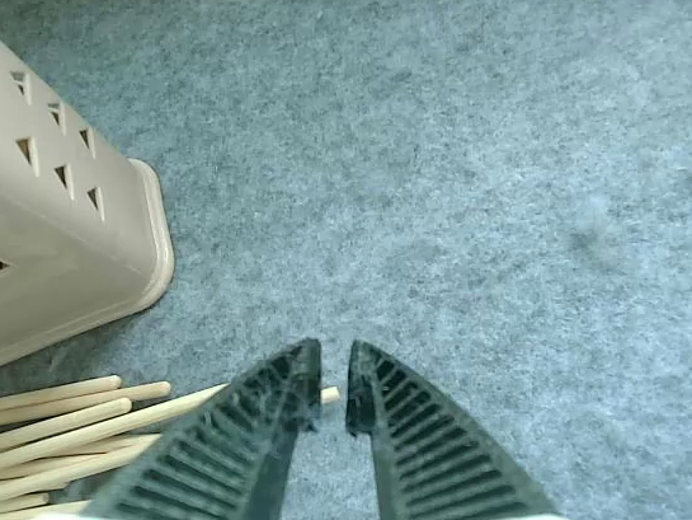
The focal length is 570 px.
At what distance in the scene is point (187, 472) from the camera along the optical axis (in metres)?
0.085

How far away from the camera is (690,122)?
0.207 meters

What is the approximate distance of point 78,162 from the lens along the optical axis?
0.654ft

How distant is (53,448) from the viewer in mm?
212

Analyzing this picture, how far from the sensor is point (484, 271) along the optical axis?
0.672 ft

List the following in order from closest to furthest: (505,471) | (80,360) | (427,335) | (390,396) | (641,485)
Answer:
(505,471) < (390,396) < (641,485) < (427,335) < (80,360)

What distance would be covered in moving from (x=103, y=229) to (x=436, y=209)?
0.120 meters

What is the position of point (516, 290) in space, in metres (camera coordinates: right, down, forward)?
(0.060, 0.011, 0.199)

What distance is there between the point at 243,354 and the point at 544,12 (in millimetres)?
187

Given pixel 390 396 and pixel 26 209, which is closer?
pixel 390 396

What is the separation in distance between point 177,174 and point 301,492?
0.143 m

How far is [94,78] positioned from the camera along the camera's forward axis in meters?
0.287

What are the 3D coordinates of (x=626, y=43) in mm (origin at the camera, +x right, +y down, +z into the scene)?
(112, -86, 225)

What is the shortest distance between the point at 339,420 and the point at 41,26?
10.54 inches

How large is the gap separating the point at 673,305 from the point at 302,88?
0.559 feet

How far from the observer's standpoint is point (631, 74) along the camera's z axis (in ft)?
0.720

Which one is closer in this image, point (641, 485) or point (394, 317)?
point (641, 485)

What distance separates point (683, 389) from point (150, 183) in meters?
0.215

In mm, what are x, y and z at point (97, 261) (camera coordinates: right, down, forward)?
(-86, 0, 201)

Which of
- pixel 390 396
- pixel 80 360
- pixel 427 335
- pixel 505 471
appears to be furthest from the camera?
pixel 80 360

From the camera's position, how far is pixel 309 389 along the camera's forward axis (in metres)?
0.113

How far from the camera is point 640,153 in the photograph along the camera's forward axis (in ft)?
0.679
